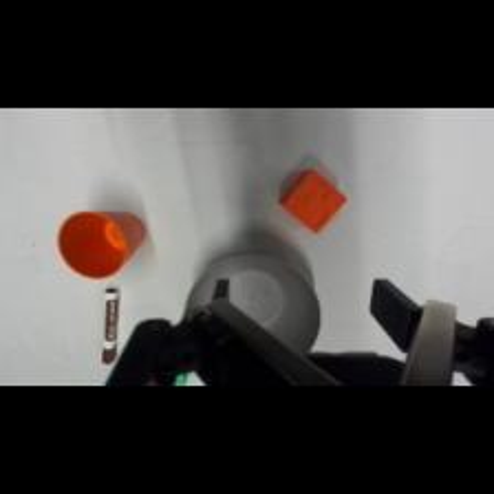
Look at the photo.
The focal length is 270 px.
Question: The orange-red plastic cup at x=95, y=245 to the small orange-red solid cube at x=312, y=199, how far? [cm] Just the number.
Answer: 28.6

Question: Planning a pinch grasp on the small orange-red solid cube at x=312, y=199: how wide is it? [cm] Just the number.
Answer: 5.8

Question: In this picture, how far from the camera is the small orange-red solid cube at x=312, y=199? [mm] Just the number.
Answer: 315

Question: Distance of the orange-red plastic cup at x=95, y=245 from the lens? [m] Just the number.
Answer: 0.355

